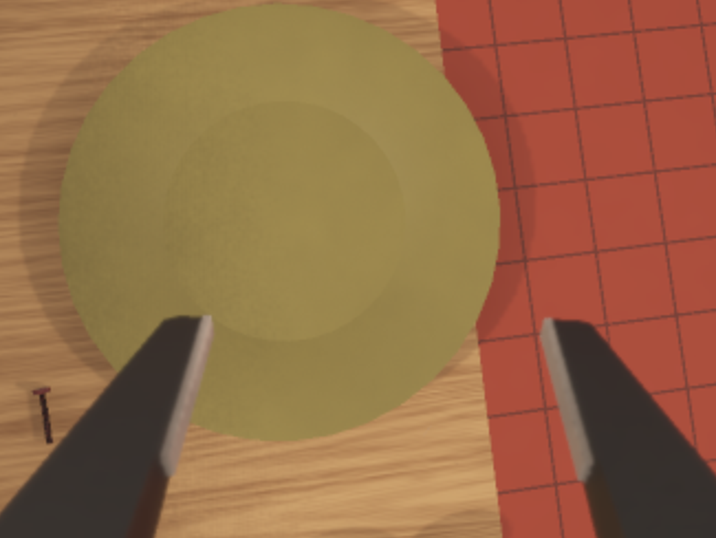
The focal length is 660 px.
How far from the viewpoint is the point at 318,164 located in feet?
0.983

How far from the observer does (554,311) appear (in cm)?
31.0

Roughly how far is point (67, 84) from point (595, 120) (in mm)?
249

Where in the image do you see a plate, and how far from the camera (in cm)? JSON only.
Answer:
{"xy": [283, 217], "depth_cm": 29.9}

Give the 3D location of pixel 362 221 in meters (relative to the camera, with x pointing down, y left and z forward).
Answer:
(-0.022, -0.002, 0.301)

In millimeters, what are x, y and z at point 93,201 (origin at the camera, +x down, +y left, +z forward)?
(-30, 115, 286)

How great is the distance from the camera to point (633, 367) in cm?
31.2

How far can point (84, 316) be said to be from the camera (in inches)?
11.17

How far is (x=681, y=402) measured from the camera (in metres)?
0.313

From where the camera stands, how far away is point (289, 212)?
0.299m

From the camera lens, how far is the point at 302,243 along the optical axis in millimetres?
299

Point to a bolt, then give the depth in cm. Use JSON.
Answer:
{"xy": [45, 413], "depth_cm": 29.2}

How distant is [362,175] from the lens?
301 millimetres
